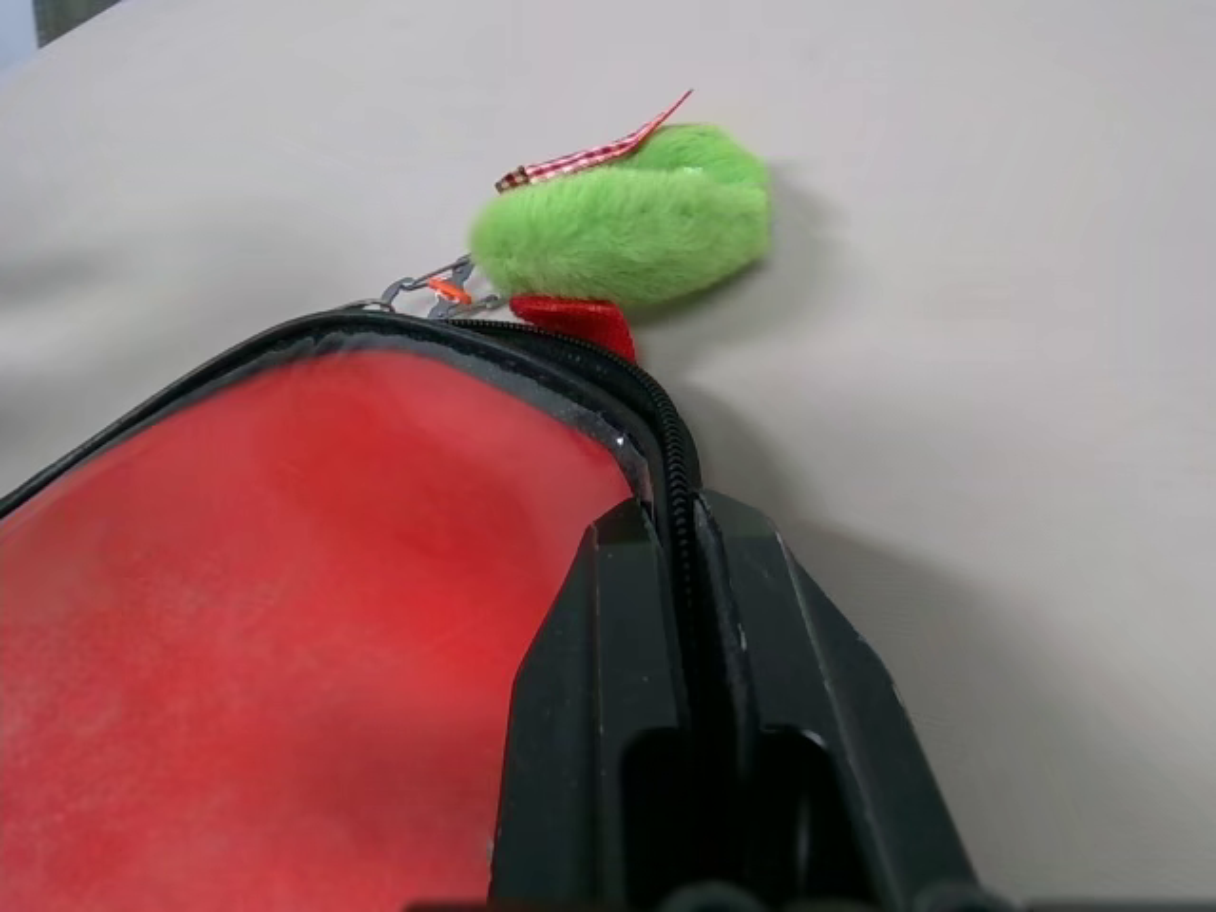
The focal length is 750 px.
- How broad is the green fuzzy charm in cm?
= 2.9
- Looking at this picture, how long is the green fuzzy charm in cm?
= 6.3
